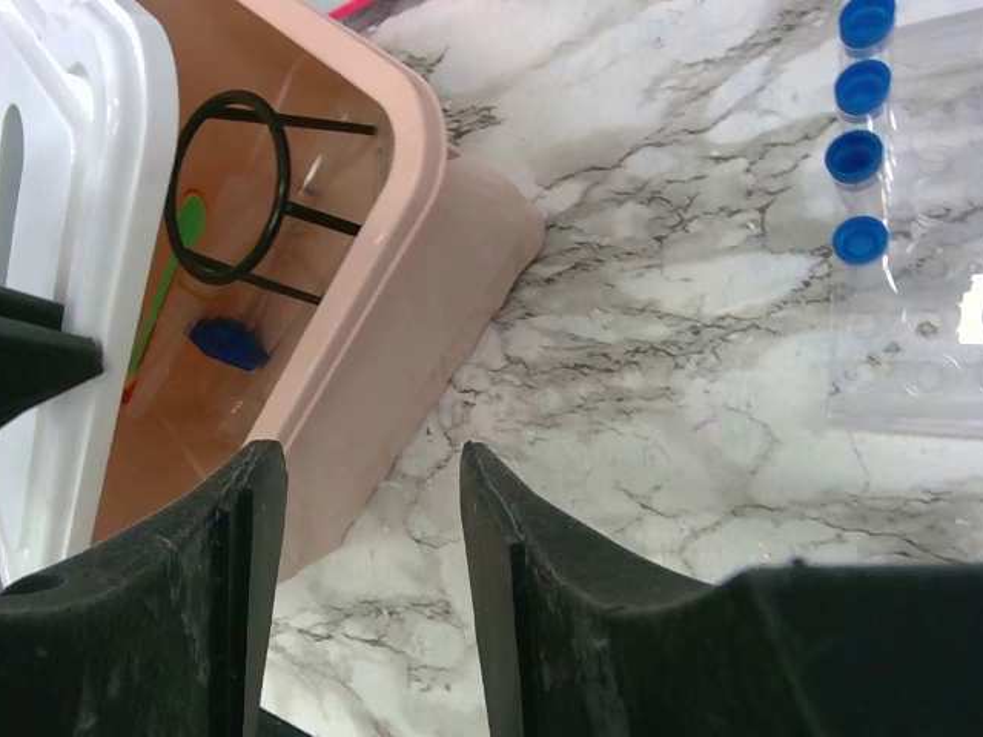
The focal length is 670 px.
(1) Would 'it's to the left of the blue cap located at 862,234' be a correct hint for locating the lid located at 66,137 in this photo?
Solution: yes
(2) Which side of the blue cap located at 862,234 is the lid not on, right or left?
Solution: right
